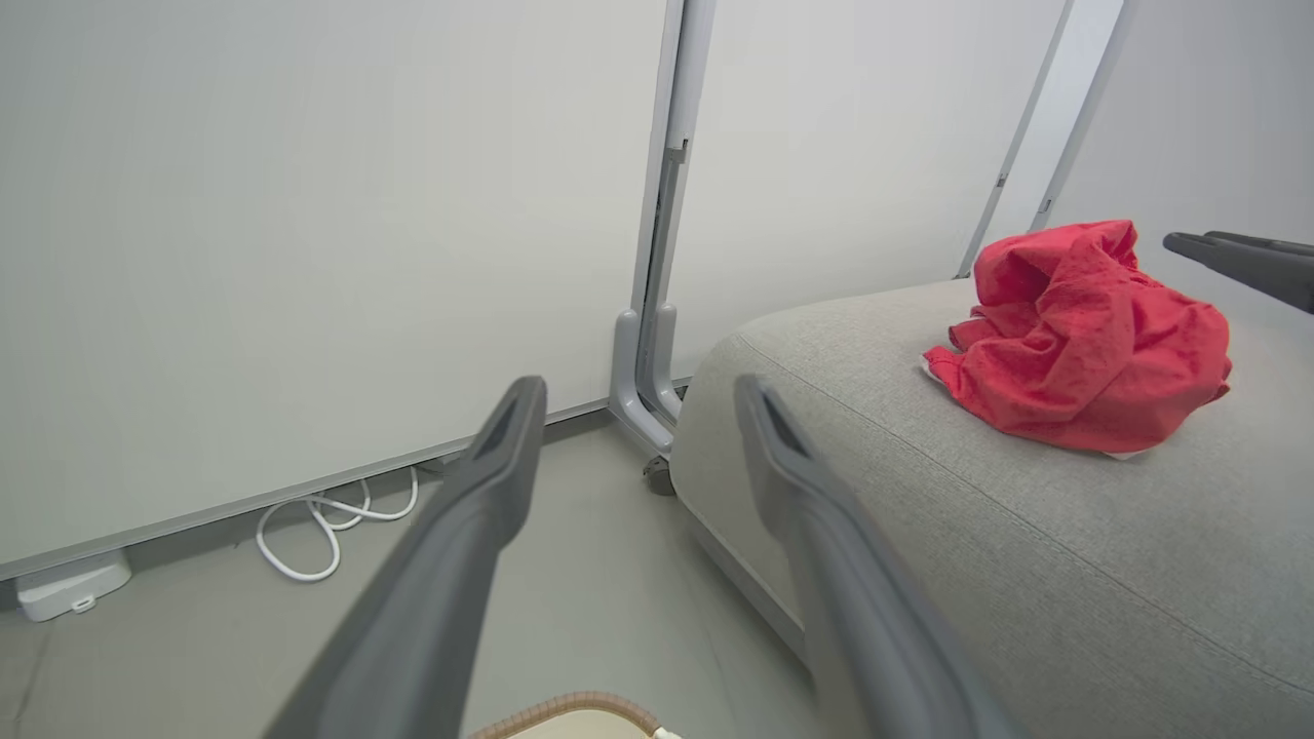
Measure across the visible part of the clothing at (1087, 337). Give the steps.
Actual size ≈ 16.1 cm
Edges: (995, 428), (1149, 277)
Apparent size = √((1149 − 995)² + (428 − 277)²) = 216 px
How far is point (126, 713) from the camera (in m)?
0.43
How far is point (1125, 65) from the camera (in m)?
1.02
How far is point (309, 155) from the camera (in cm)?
47.2
